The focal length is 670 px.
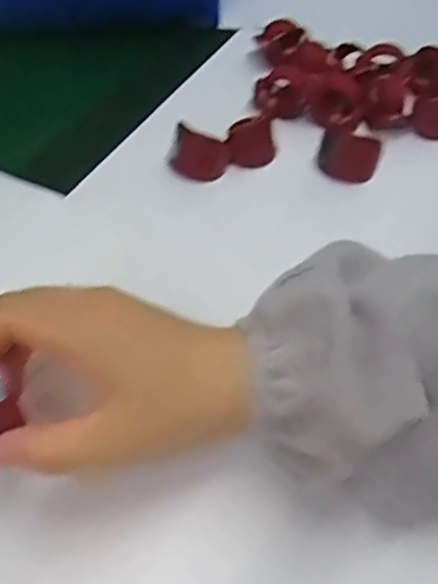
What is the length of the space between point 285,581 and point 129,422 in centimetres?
11.7

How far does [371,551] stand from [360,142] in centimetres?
25.0

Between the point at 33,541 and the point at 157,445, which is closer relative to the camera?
the point at 157,445

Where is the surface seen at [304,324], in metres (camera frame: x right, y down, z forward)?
(0.036, 0.014, 0.286)

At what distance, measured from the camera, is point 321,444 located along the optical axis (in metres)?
0.27

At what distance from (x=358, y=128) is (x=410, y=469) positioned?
0.27 metres

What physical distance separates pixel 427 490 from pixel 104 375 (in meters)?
0.15

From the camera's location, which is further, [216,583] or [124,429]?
[216,583]

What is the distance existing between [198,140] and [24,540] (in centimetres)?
26.1

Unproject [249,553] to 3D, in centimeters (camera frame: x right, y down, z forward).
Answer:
(1.4, 12.6, 32.2)

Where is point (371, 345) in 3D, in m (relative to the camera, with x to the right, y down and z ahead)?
(0.063, 0.022, 0.282)

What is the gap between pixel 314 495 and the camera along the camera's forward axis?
321 millimetres

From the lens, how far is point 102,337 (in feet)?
0.90

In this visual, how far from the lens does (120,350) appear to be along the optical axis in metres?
0.28

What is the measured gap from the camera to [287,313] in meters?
0.29

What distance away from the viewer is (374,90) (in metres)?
0.48

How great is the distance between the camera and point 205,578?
1.046 ft

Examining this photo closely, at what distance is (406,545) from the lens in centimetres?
31.0

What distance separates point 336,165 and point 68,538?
28.1cm

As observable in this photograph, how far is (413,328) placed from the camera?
0.29 m
